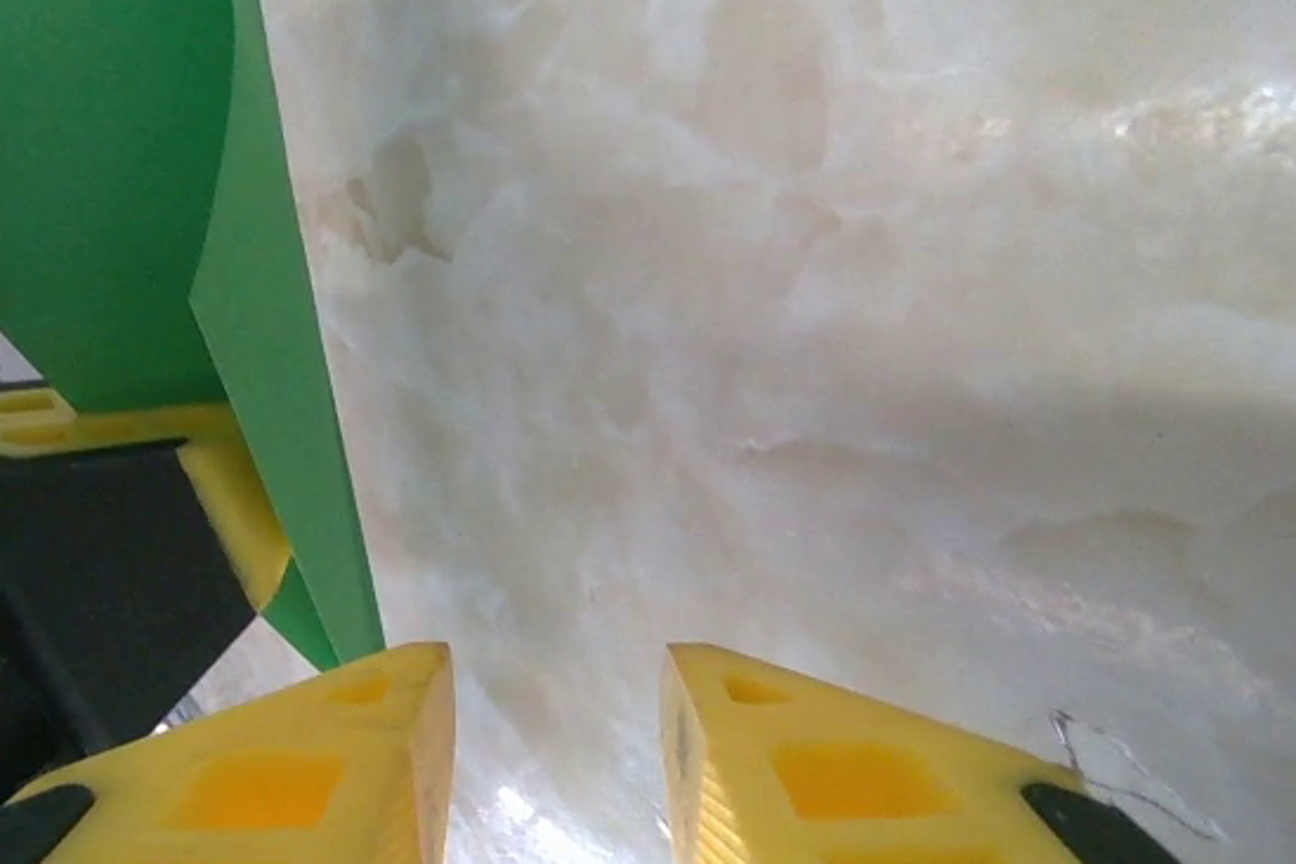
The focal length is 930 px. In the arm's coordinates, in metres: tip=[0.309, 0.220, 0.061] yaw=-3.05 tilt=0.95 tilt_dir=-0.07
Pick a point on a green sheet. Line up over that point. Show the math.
Green sheet: pixel (36, 67)
Going straight down, the gripper lands at: (865, 536)
Error right in the image ~ -0.104 m
Error up in the image ~ 0.058 m
Image right, in the arm's axes = (cos(yaw), sin(yaw)) = (cos(-3.05), sin(-3.05)) = (-0.996, -0.091)
Image up, in the arm's axes = (-sin(yaw), cos(yaw)) = (0.091, -0.996)
Move = error right * image right + error up * image up = -0.104 * (-0.996, -0.091) + 0.058 * (0.091, -0.996) = (0.109, -0.048) m
New position = tip + move = (0.309, 0.220) + (0.109, -0.048) = (0.418, 0.172) m
Length of the move = sqrt(0.109**2 + (-0.048)**2) = 0.119 m
Lined up to begin with (within 0.02 m)? 0.119 >= 0.02, so no
